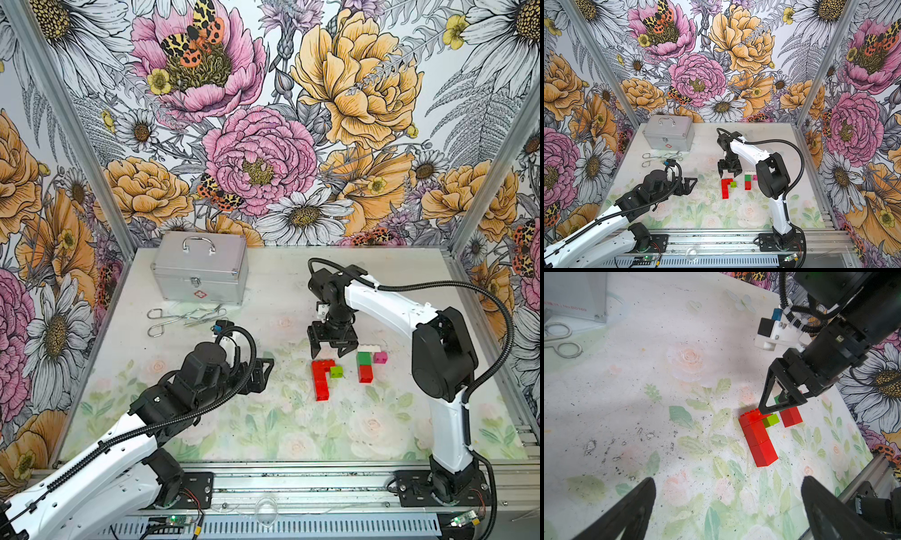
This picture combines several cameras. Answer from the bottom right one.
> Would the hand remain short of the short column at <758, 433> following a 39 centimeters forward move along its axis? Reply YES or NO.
NO
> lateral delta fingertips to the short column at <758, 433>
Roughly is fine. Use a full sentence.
With respect to the gripper tips, the lateral displacement of the short column at <758, 433> is 5 centimeters to the right.
